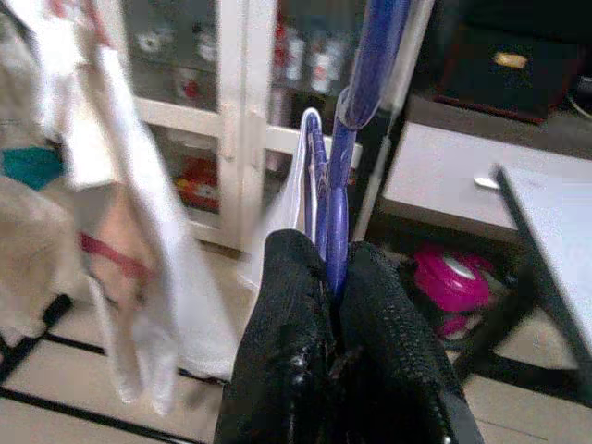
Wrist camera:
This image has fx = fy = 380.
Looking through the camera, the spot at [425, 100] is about 869mm away.
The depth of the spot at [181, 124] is 996mm.
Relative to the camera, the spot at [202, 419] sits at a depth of 842mm.
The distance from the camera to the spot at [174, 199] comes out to 369mm.
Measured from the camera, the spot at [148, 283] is 395mm away.
